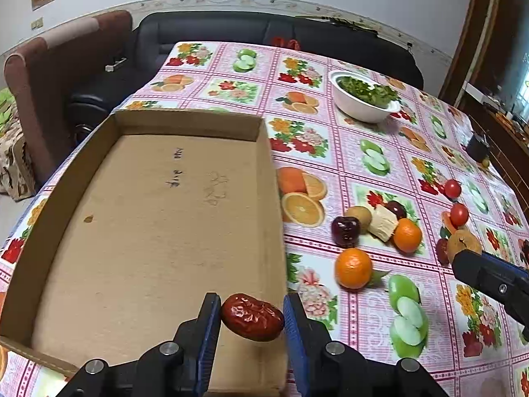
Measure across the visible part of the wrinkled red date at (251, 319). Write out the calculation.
Real size ~ 1.9 cm
Opposite edges: (244, 338), (259, 300)
Size in the image = sqrt((259 - 244)**2 + (338 - 300)**2) = 41 px
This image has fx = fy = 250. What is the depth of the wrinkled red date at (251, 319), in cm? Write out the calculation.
Depth = focal length * real size / size in the image = 250 * 1.9 / 41 = 11.6 cm
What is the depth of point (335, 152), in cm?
33.0
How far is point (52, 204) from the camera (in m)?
0.182
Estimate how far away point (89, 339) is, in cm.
14.9
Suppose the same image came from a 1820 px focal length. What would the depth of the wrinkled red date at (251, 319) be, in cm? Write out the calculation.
Depth = focal length * real size / size in the image = 1820 * 1.9 / 41 = 84.3 cm
